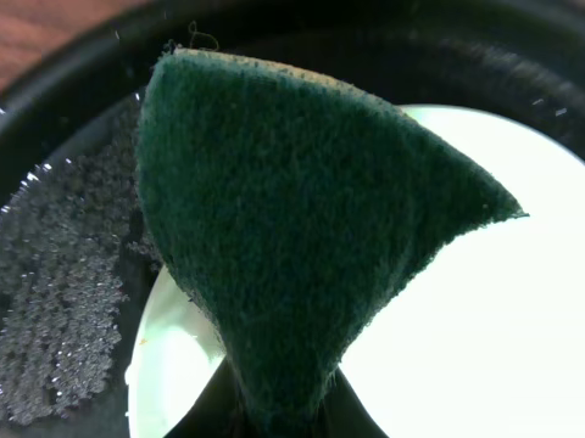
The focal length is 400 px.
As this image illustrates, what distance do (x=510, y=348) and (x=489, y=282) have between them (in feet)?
0.094

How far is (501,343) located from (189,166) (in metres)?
0.147

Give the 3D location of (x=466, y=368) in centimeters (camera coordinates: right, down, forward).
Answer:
(6.8, 5.9, 15.7)

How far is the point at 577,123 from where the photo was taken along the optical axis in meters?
0.156

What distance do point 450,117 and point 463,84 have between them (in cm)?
1.4

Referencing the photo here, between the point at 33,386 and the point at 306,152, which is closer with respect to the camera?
the point at 306,152

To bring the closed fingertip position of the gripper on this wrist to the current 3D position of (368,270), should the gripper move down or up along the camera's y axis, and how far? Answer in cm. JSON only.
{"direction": "up", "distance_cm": 2.5}

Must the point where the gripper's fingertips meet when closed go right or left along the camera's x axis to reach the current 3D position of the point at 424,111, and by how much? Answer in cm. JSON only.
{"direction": "right", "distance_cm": 5.2}

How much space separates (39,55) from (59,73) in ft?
0.068

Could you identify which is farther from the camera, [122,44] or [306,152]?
[122,44]

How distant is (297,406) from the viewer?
0.066m

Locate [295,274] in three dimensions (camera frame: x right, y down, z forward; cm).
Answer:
(0.0, 0.9, 6.7)

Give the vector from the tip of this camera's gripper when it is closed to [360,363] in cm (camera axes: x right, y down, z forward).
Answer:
(3.0, 2.1, 5.5)

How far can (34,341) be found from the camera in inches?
5.06

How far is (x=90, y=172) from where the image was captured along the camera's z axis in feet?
0.418

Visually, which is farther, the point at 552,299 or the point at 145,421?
the point at 552,299

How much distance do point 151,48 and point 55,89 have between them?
3.2cm

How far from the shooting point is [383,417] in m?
0.152

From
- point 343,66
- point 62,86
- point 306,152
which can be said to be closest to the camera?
point 306,152

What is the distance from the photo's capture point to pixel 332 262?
0.067 meters

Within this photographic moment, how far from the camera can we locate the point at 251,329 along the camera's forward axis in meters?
0.067

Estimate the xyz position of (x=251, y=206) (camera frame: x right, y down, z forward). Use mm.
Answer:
(-7, -2, 67)

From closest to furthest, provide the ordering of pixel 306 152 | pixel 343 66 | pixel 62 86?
pixel 306 152 < pixel 62 86 < pixel 343 66

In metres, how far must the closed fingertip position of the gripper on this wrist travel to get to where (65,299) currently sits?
0.080

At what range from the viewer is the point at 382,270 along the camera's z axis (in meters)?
0.069

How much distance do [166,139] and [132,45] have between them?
6.9 centimetres

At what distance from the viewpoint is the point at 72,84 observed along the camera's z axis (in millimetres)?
117
